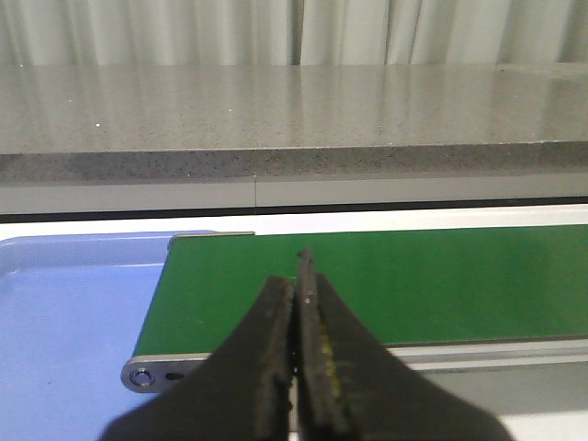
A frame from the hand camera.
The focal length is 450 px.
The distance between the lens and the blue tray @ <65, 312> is 42.1 cm.
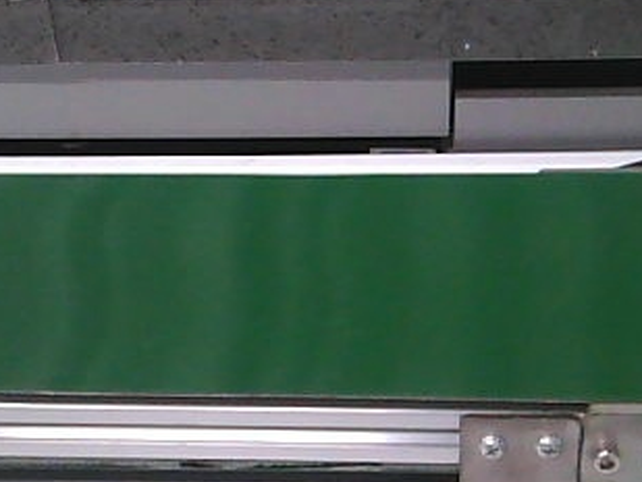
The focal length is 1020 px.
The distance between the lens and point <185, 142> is 62.7 cm.
